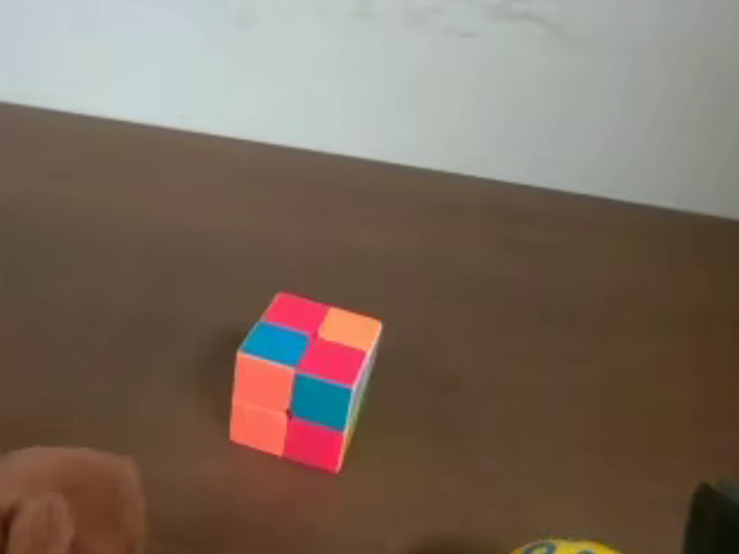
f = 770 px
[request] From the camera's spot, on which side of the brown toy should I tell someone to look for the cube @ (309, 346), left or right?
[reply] right
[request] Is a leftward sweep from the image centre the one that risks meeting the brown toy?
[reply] yes
